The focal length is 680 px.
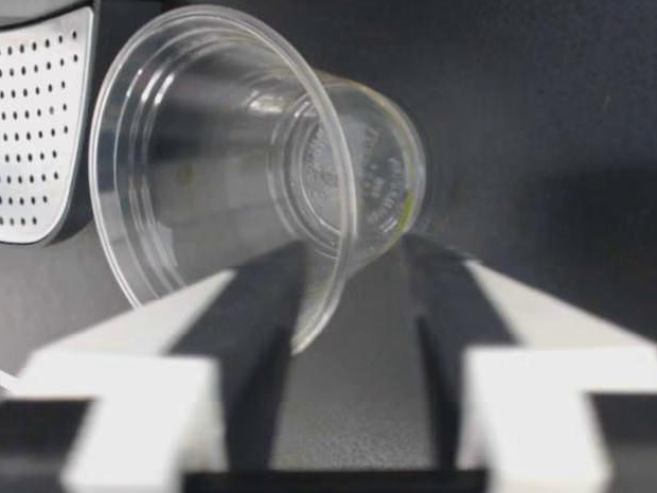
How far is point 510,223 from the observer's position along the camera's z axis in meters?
0.196

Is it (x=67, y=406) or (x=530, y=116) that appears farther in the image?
(x=530, y=116)

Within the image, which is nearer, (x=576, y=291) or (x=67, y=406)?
(x=67, y=406)

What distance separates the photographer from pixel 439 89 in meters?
0.203

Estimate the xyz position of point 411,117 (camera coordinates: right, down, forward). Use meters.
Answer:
(0.026, -0.040, 0.209)

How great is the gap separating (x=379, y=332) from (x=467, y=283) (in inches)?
5.45

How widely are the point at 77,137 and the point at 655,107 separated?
0.206m

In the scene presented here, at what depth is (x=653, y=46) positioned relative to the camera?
167mm

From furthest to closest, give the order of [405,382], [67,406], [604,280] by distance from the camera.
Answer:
[405,382] > [604,280] > [67,406]

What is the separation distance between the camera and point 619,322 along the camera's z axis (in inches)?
7.15

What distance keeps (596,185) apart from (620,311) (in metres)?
0.035

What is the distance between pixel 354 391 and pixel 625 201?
0.111 m

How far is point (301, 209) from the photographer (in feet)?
0.717

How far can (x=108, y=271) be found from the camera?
315 millimetres

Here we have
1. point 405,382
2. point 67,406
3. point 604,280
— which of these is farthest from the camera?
point 405,382

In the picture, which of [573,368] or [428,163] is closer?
[573,368]

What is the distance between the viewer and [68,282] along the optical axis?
336 millimetres

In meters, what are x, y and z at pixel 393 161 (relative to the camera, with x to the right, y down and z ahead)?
(0.020, -0.026, 0.208)

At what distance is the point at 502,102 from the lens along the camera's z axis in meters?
0.192

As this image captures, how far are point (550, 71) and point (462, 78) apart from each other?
26 millimetres

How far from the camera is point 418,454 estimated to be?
0.737ft

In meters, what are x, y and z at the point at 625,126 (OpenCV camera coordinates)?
(0.076, -0.031, 0.173)

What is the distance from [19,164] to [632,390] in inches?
11.31
